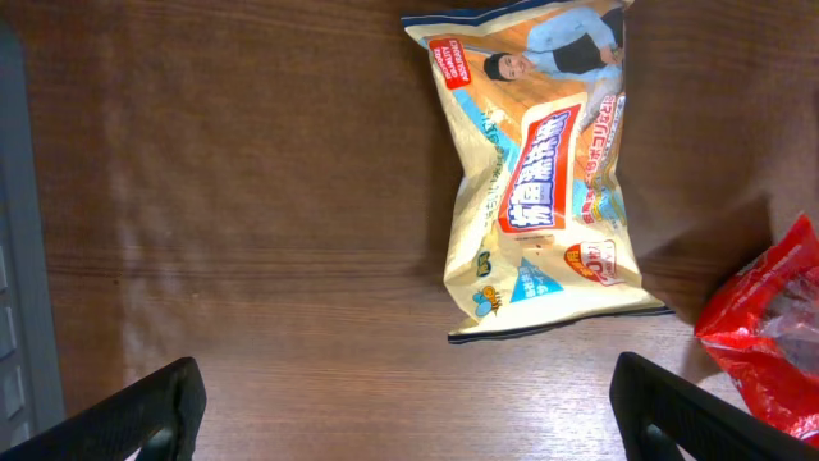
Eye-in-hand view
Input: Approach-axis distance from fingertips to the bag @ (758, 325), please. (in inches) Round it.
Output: 6 inches.
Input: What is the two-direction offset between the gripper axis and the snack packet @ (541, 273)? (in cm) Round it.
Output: 8 centimetres to the right, 6 centimetres down.
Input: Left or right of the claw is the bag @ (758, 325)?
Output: Right.
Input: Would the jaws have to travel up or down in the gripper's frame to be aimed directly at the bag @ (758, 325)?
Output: Down.
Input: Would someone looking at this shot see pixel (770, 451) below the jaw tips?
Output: Yes.
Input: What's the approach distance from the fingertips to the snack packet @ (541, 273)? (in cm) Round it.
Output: 15 centimetres.
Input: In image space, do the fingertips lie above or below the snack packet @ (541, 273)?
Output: Below.
